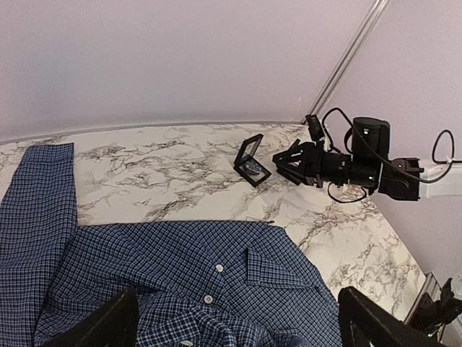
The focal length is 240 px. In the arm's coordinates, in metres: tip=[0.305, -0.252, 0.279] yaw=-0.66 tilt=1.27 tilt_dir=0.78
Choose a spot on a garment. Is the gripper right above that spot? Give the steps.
Garment: pixel (215, 283)
Where the gripper would land: (186, 339)
Error right in the picture ≈ 0.055 m
Error up in the picture ≈ 0.104 m
Picture right, in the arm's axes = (cos(yaw), sin(yaw)) = (cos(-0.66), sin(-0.66)) = (0.790, -0.613)
Picture up, in the arm's axes = (-sin(yaw), cos(yaw)) = (0.613, 0.790)
Move = error right · picture right + error up · picture up = 0.055 · (0.790, -0.613) + 0.104 · (0.613, 0.790) = (0.107, 0.048) m
Goal = tip + move = (0.305, -0.252) + (0.107, 0.048) = (0.412, -0.204) m
Distance to move = √(0.107² + 0.048²) = 0.117 m
Lined up (within 0.02 m)? 0.117 ≥ 0.02, so no
